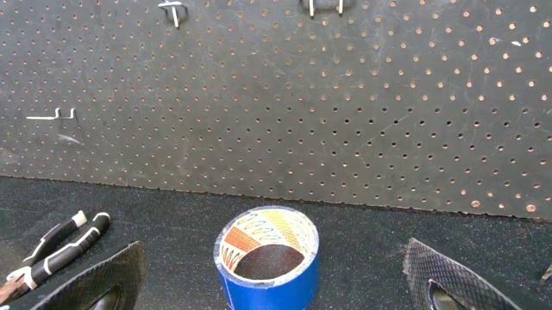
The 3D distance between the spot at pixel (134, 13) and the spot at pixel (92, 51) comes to 0.08 metres.
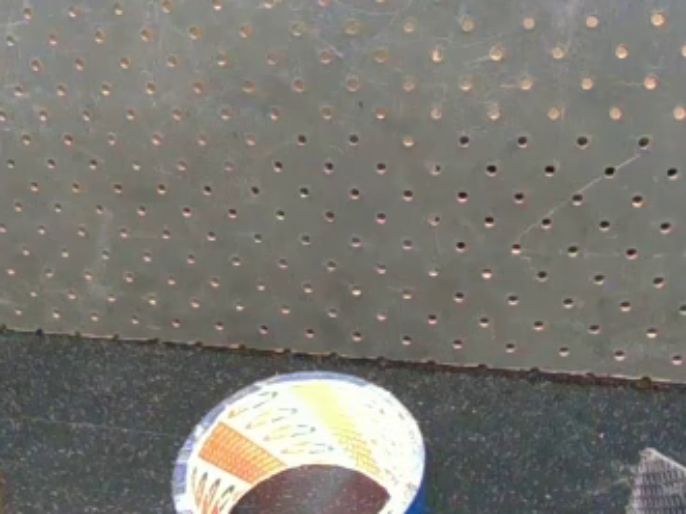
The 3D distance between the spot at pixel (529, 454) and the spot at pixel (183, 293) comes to 0.20 metres.
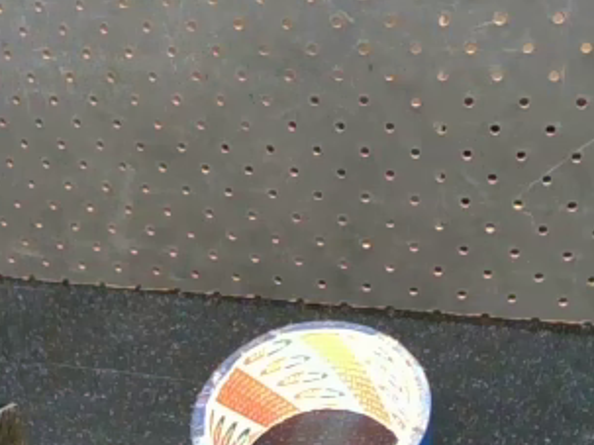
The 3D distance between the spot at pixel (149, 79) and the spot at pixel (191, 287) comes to 0.12 metres.
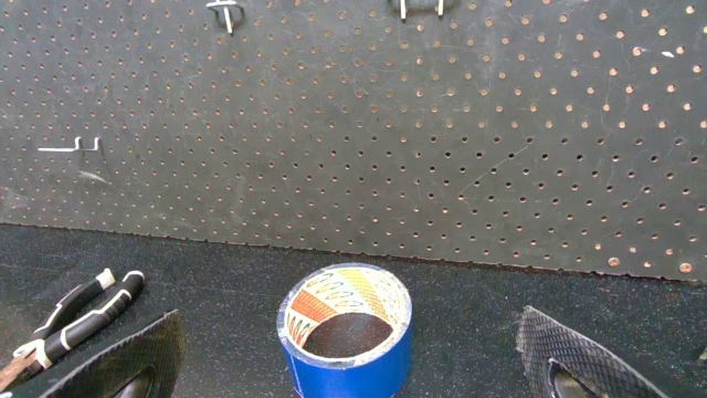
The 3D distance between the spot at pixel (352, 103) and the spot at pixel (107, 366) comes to 0.27 metres.
